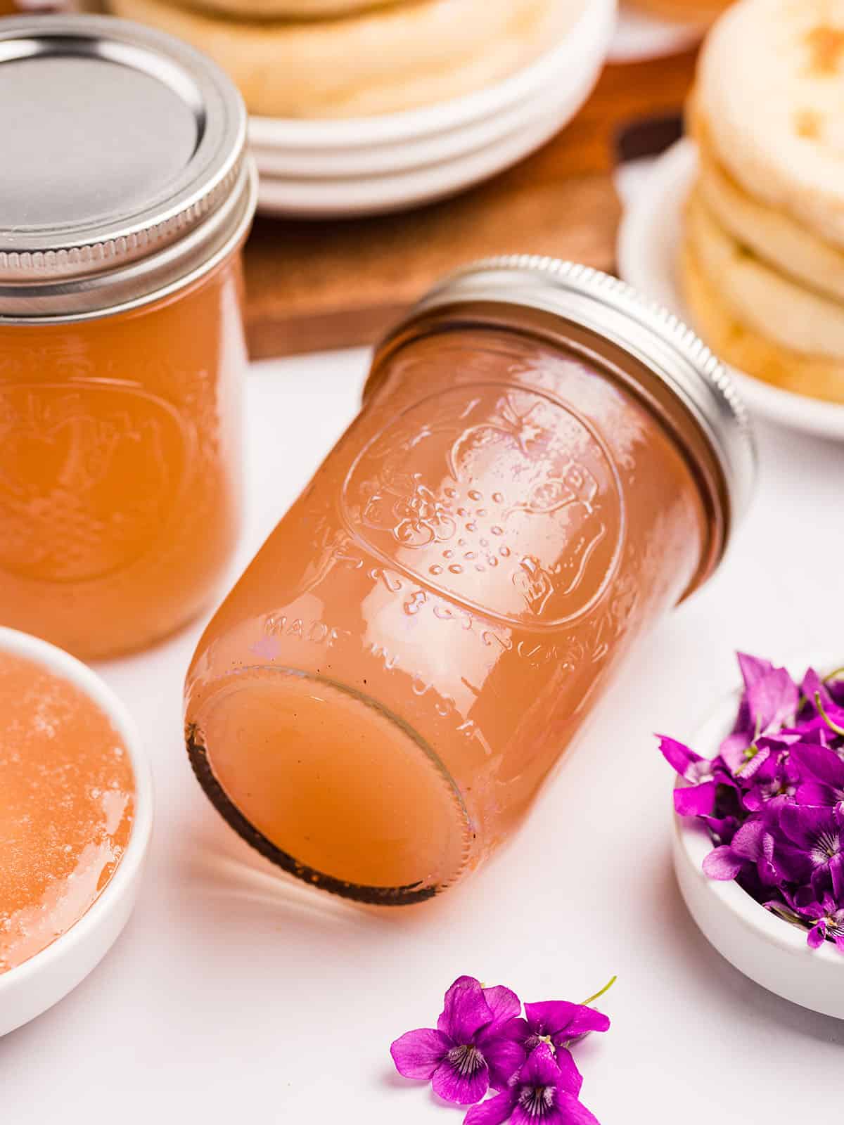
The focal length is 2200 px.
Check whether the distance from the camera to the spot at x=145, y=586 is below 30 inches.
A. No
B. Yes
B
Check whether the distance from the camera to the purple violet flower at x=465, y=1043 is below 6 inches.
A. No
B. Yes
A
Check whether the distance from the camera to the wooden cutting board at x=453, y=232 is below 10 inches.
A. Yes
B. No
B
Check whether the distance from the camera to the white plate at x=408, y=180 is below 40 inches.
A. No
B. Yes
B
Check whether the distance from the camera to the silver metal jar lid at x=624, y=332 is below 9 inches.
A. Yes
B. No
B
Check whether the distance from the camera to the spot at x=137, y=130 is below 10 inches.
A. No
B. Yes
A
